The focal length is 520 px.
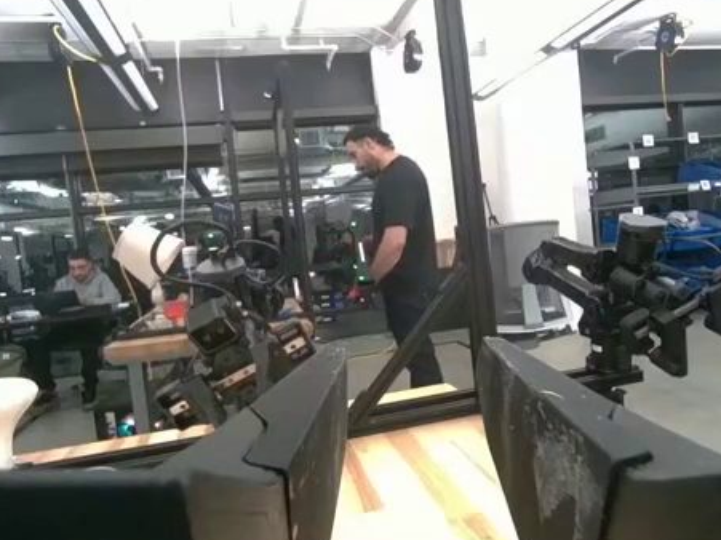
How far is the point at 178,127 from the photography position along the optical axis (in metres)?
4.429

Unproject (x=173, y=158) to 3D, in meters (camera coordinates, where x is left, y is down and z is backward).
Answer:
(1.587, -0.944, -4.419)

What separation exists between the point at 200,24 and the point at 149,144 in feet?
3.498

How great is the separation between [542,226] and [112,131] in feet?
11.556

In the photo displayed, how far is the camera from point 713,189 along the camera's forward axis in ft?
15.621

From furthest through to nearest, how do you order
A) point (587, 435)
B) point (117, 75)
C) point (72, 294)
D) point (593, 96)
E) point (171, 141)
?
point (593, 96), point (171, 141), point (72, 294), point (117, 75), point (587, 435)

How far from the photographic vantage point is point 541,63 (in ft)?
12.662

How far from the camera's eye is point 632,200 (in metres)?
4.675

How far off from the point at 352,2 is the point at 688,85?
340.0cm

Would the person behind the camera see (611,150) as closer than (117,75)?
No

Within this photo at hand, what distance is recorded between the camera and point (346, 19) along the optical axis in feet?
14.541

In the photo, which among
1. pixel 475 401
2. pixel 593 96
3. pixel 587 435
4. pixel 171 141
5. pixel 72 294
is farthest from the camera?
pixel 593 96

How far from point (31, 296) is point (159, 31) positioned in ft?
7.504

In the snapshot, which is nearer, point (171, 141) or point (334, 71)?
point (171, 141)

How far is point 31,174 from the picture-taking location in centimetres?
421.4

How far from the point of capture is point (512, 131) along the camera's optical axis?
4394mm

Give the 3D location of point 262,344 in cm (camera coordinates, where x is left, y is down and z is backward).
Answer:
(11.1, 8.4, -59.1)

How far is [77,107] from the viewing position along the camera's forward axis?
4.253m

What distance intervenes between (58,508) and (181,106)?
485.7 centimetres

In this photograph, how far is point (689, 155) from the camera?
4.809 m

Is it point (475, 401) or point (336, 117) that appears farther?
point (336, 117)

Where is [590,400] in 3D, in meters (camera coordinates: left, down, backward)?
(-0.034, 0.019, -0.075)

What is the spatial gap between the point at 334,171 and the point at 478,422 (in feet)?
13.900
